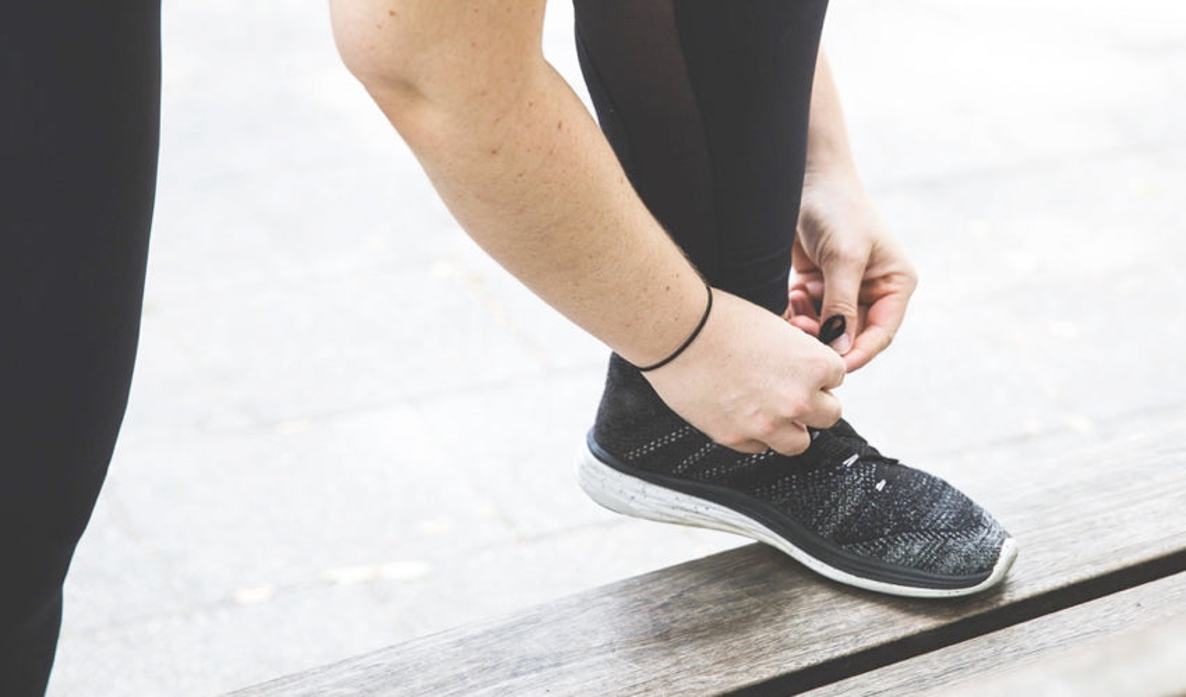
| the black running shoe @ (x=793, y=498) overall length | 0.3 m |
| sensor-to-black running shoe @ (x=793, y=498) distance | 1.3 m |
